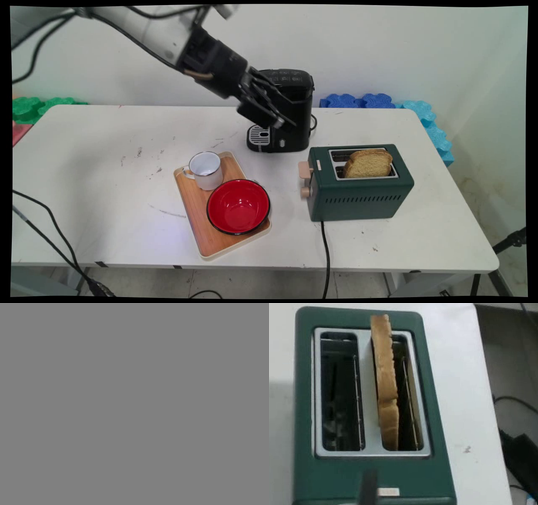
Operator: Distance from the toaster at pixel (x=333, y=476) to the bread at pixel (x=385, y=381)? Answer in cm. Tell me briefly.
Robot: Best guess: 8.4 centimeters.
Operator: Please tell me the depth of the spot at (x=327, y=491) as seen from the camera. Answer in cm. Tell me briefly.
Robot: The camera is 35.1 centimeters from the spot at (x=327, y=491).
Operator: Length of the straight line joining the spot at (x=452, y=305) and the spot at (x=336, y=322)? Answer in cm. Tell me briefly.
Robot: About 33.4 centimeters, straight-line.
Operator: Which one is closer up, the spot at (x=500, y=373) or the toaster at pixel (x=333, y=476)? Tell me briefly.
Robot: The toaster at pixel (x=333, y=476) is nearer.
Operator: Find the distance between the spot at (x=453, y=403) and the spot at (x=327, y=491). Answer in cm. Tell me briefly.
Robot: 31.5 centimeters or so.
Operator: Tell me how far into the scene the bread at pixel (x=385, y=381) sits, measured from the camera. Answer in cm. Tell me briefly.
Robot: Roughly 37.6 centimeters.
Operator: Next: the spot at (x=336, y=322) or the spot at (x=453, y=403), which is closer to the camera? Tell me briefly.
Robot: Looks like the spot at (x=336, y=322).
